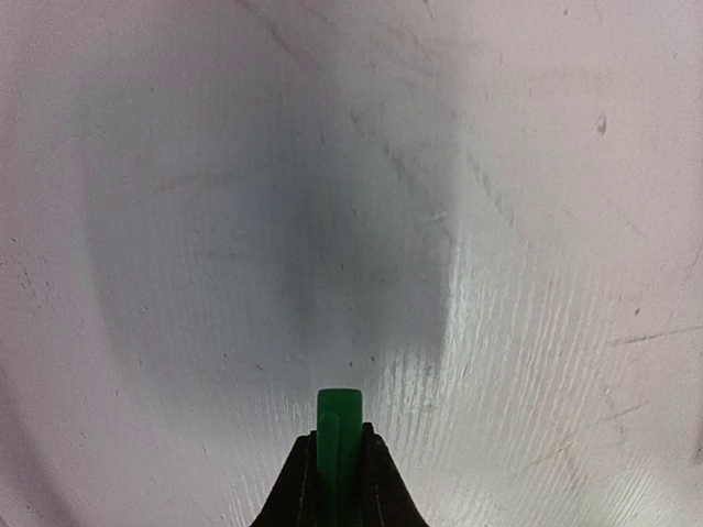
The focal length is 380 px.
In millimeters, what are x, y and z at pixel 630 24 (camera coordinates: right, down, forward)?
(90, -76, 80)

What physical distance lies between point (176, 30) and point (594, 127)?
123 mm

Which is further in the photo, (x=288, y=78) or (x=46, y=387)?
(x=46, y=387)

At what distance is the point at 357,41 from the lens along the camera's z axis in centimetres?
8.5

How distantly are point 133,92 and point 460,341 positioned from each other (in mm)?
120

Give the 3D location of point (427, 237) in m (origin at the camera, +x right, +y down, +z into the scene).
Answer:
(0.020, -0.007, 0.098)

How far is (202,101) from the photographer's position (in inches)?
3.48

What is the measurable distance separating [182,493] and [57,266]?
0.336 feet

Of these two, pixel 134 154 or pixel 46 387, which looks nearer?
pixel 134 154

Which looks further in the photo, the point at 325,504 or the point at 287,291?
the point at 287,291

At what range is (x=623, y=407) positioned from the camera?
0.115 m

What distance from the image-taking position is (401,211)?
0.096m

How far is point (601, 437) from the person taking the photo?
0.389 feet

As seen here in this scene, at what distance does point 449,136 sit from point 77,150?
110mm

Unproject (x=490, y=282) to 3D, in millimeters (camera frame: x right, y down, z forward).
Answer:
(39, 5, 101)

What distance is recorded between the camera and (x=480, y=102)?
0.089 m

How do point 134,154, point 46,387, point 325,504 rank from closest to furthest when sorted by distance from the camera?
point 325,504 → point 134,154 → point 46,387

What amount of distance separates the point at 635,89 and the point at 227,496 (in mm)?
206

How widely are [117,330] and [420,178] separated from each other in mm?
105

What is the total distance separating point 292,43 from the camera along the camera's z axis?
8.5 cm

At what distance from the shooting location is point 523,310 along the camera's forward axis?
0.339 ft

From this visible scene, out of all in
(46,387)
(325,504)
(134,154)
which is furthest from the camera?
(46,387)

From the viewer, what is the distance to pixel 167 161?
92mm
